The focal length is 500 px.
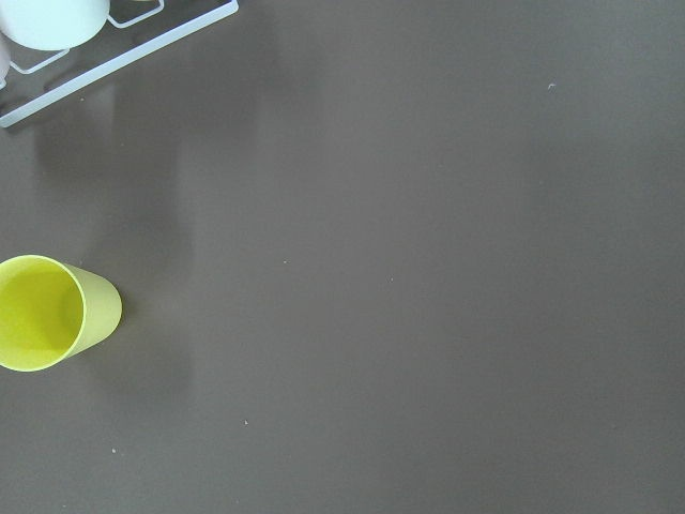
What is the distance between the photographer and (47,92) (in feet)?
1.33

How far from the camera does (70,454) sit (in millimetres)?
392

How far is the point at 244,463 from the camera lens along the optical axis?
39.4 cm

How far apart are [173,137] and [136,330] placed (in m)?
0.16

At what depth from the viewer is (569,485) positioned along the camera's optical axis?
39.8 centimetres

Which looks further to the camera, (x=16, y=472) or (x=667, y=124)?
(x=667, y=124)

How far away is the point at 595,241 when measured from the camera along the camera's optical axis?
0.41 meters

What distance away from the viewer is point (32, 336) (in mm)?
359

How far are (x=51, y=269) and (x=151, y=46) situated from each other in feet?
0.65

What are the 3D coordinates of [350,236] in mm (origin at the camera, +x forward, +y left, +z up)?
(408, -6, 20)

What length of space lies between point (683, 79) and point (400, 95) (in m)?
0.24

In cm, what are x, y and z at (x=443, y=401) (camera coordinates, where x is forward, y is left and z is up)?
(40.1, -8.1, -11.4)

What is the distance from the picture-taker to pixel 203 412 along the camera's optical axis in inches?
15.60

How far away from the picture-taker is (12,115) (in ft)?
1.32

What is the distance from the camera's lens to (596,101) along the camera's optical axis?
0.42m

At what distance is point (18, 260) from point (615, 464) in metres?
0.47

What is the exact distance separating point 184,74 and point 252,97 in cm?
6.0

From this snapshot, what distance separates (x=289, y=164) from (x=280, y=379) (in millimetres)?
175

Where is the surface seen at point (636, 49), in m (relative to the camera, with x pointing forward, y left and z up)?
(0.425, -0.252, 0.180)
